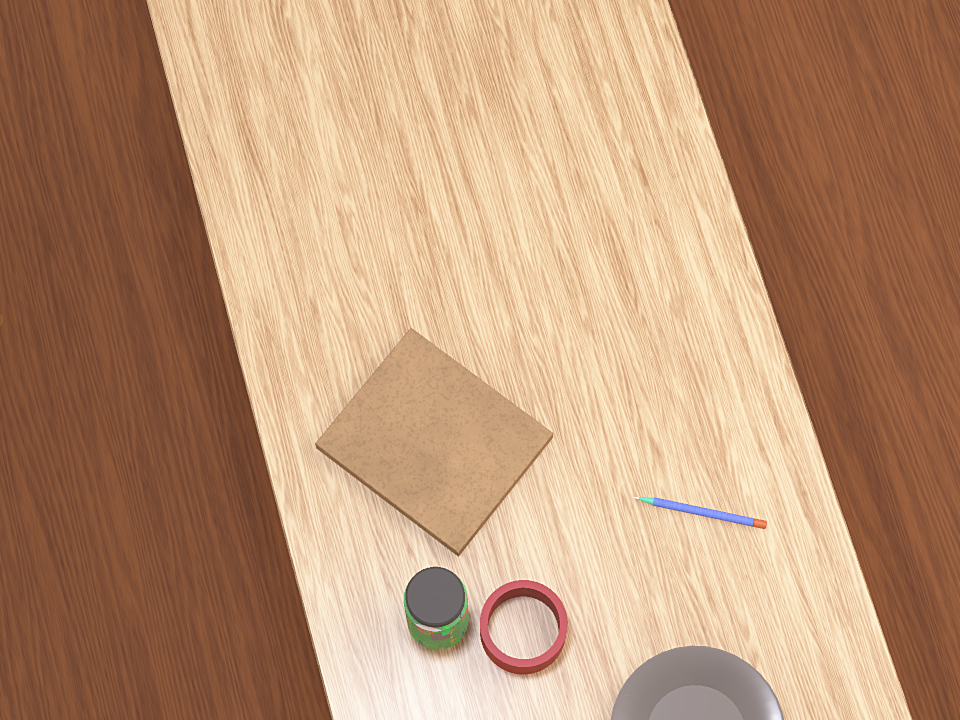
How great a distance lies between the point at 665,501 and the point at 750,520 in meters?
0.09

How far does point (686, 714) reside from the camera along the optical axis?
7.492 feet

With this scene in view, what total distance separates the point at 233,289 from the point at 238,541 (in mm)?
930

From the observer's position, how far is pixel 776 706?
7.455ft

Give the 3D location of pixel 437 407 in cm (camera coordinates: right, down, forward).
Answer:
(-4.7, 5.2, 236.7)

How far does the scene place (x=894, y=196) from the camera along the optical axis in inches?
135.98

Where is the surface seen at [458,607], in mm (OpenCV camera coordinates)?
(-22, 251, 2187)

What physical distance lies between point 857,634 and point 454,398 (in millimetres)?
504

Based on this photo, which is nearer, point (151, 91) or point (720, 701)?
point (720, 701)

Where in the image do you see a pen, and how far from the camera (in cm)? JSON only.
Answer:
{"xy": [704, 512], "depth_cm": 234.4}

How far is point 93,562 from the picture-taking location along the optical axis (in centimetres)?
327.7

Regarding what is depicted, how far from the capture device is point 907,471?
331.8 cm

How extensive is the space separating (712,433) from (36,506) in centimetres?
132.1

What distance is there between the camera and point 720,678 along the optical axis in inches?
90.15

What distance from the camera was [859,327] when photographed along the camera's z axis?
3388 mm

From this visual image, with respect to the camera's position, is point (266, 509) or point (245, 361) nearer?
point (245, 361)

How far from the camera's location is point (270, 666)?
3.23 metres

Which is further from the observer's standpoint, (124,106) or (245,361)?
(124,106)
